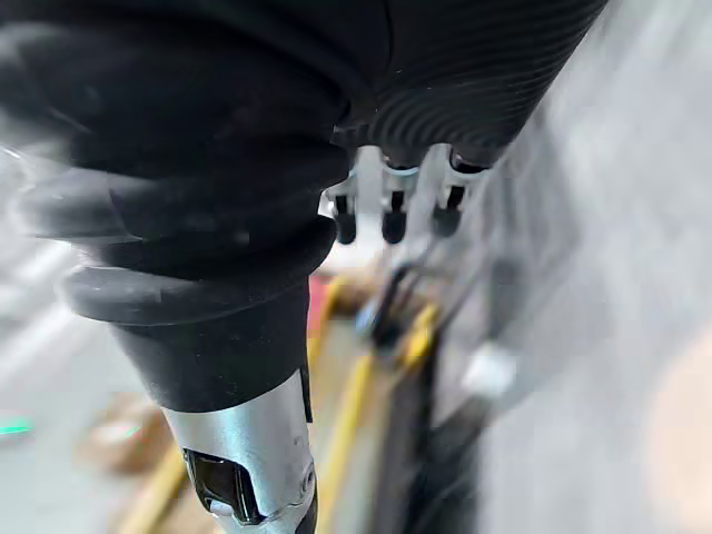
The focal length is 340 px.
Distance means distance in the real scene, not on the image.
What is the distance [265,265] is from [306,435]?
0.05 meters

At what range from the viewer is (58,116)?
0.04 meters

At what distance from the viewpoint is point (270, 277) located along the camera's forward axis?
62 mm

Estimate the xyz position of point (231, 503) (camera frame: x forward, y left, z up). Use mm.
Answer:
(78, 27, -52)

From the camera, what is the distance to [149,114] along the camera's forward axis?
4.2 centimetres

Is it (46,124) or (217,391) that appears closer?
(46,124)

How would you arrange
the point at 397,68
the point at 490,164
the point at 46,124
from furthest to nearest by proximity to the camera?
the point at 490,164 > the point at 397,68 > the point at 46,124

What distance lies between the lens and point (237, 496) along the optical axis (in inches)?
3.07

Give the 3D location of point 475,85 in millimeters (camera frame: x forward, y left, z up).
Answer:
(68, -26, 40)

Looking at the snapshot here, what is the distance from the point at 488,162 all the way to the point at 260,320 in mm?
86

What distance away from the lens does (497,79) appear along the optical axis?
2.65 inches

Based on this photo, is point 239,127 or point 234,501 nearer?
point 239,127

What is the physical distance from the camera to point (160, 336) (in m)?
0.06

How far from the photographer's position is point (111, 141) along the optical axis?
0.04 m

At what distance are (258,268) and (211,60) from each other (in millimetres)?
32

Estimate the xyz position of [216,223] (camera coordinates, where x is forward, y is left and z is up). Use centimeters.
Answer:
(5.3, 2.1, 0.9)

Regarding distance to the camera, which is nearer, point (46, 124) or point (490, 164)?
point (46, 124)

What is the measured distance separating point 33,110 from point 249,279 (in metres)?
0.04

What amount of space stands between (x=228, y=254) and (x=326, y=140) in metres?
0.03

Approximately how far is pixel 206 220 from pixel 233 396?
0.134 feet

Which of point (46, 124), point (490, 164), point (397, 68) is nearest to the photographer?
point (46, 124)

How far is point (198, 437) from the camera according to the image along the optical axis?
0.238 feet

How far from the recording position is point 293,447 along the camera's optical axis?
0.08 meters
